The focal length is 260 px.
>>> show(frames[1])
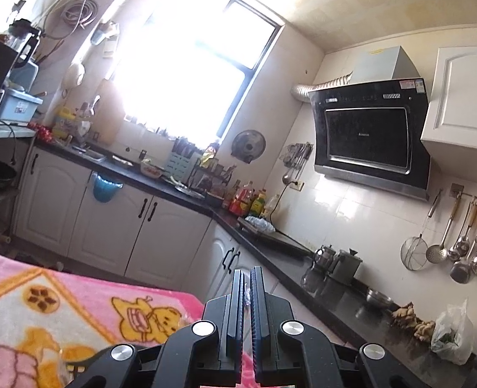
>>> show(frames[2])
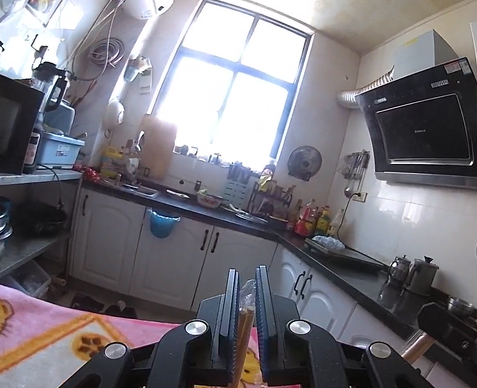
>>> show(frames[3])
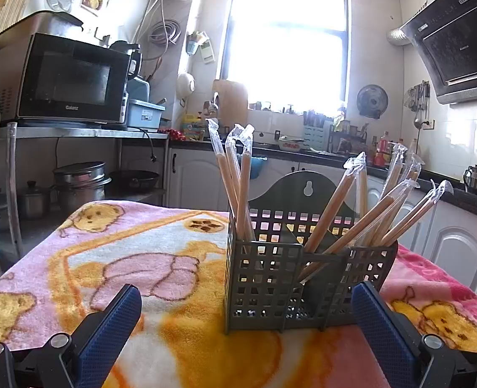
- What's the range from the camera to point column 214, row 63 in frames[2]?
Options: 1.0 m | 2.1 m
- 2.1 m
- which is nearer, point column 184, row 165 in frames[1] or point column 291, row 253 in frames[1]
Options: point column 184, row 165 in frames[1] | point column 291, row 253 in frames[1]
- point column 291, row 253 in frames[1]
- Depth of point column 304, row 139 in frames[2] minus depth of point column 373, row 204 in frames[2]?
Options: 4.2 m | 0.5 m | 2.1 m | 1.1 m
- 0.5 m
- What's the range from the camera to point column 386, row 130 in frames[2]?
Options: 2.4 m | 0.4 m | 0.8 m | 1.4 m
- 1.4 m
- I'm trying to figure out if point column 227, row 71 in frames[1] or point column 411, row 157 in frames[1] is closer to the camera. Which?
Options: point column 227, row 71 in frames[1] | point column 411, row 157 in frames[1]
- point column 411, row 157 in frames[1]
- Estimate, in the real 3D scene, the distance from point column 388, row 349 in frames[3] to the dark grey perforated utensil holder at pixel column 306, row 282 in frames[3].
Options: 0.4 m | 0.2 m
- 0.2 m
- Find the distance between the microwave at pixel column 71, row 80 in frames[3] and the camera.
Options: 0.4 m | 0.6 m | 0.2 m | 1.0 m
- 0.6 m
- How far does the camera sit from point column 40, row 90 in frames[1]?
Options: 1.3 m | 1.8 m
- 1.3 m
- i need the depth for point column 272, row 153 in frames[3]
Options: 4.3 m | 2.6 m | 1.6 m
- 1.6 m
